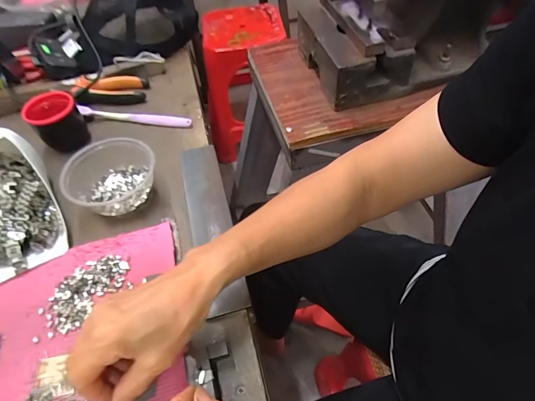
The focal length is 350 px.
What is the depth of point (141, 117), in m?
0.53
